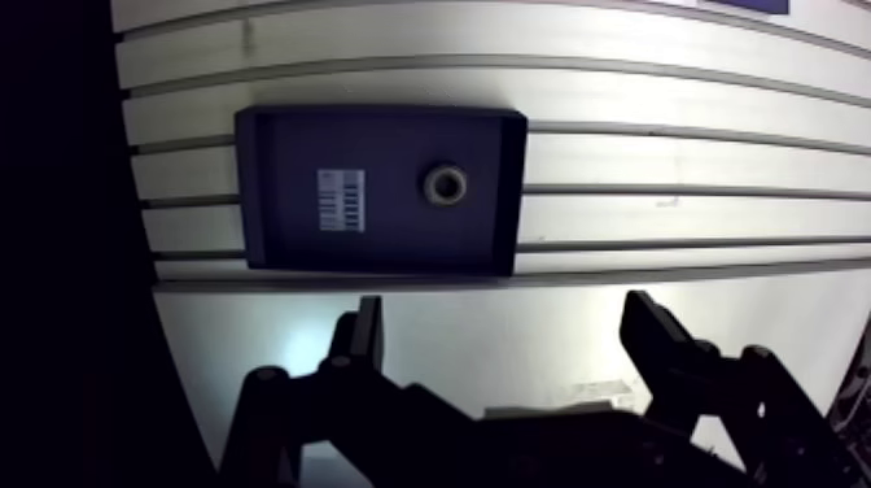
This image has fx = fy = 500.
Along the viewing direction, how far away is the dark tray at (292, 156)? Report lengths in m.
0.369 m
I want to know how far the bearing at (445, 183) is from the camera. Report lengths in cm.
37.6 cm
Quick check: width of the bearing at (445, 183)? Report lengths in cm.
3.3 cm
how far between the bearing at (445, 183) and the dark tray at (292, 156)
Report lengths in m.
0.119 m
